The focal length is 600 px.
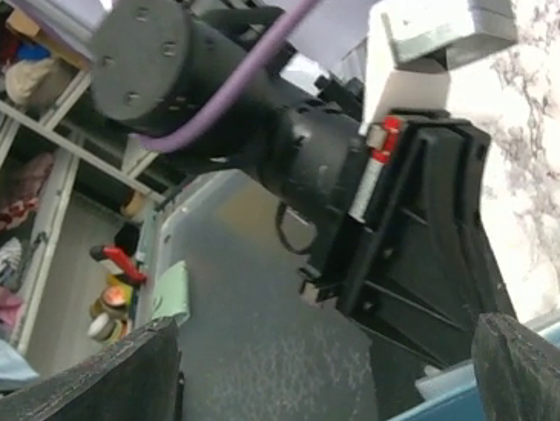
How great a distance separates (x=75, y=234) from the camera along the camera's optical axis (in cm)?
300.7

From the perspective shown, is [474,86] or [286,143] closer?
[286,143]

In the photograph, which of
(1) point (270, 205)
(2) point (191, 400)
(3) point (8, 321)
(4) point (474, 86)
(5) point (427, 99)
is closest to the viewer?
(5) point (427, 99)

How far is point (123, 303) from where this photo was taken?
106.01 inches

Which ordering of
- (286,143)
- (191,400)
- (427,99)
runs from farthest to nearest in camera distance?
(191,400)
(286,143)
(427,99)

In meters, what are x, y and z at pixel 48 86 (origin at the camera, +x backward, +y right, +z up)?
(-2.492, -0.892, 0.475)

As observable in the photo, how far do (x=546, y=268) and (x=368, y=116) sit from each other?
287 millimetres

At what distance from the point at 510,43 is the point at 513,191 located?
1.054 ft

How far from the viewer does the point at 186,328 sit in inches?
34.51

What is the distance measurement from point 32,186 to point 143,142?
2881mm

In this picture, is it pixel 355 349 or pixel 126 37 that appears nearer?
pixel 126 37

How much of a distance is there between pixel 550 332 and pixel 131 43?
8.41 inches

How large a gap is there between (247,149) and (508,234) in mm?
303

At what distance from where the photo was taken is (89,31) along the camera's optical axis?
0.823m

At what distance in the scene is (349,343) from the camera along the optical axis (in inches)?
23.48

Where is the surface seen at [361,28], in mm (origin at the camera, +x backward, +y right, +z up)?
(-873, 118, 260)

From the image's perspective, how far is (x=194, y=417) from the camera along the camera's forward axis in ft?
2.447

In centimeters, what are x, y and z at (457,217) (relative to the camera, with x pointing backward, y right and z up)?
(-27.0, 8.2, -0.3)

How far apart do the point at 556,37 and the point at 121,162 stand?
257.6 centimetres

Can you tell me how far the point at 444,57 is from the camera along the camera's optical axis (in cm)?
24.4

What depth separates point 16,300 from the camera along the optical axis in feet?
7.377

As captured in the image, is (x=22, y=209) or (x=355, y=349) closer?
(x=355, y=349)

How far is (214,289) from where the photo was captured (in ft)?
2.847
